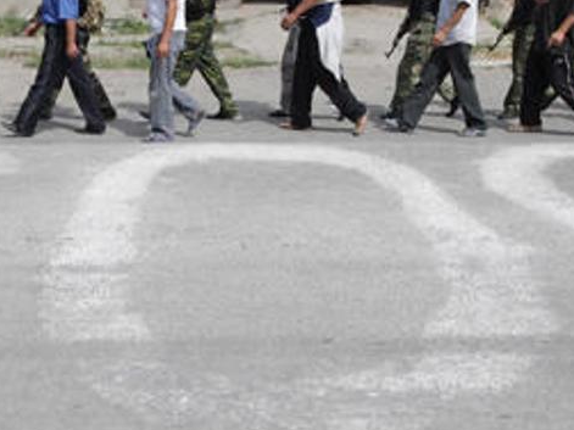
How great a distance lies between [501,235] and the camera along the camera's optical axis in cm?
526

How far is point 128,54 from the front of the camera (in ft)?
42.4

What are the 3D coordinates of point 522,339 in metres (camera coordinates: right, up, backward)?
(1.05, -0.55, -4.07)

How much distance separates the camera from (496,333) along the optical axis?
412cm

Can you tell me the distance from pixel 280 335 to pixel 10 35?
11607 millimetres

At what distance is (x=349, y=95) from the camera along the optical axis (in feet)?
24.9

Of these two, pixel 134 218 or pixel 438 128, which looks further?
pixel 438 128

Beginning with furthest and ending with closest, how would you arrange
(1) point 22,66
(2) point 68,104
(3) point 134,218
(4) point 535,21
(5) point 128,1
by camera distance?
(5) point 128,1 → (1) point 22,66 → (2) point 68,104 → (4) point 535,21 → (3) point 134,218

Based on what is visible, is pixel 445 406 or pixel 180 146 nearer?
pixel 445 406

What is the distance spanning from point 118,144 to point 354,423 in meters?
4.30

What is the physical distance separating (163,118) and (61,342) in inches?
142

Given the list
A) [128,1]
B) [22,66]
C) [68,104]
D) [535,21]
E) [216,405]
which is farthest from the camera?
[128,1]

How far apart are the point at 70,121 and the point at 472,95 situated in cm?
367

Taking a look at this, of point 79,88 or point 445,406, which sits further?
point 79,88

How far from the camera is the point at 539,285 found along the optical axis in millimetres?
4613

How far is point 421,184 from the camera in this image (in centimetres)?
617

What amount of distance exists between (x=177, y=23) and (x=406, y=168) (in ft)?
7.14

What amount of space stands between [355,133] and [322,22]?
0.99m

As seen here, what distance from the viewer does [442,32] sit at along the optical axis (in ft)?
24.0

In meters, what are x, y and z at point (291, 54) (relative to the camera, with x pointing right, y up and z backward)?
(0.05, 1.51, -8.38)

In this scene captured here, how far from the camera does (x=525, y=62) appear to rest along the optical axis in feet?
27.0

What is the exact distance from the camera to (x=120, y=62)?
39.5 feet

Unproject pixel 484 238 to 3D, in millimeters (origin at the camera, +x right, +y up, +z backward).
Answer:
(1130, -131, -5206)
